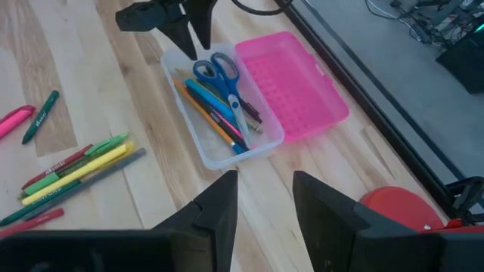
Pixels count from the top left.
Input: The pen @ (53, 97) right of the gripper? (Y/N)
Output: N
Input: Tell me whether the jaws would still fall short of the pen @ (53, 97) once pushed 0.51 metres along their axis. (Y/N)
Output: N
